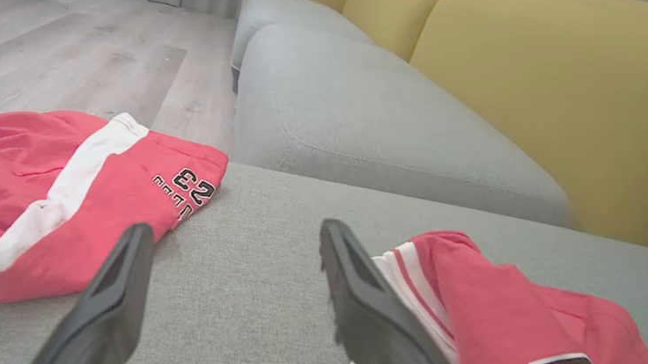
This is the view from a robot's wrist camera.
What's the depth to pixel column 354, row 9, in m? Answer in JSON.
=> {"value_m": 2.59}
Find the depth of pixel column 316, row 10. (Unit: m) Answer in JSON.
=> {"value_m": 2.30}
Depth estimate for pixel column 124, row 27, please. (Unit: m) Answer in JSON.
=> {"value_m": 2.38}
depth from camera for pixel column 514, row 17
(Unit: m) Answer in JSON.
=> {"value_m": 1.23}
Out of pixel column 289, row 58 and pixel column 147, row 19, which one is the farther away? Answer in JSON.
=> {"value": "pixel column 147, row 19"}
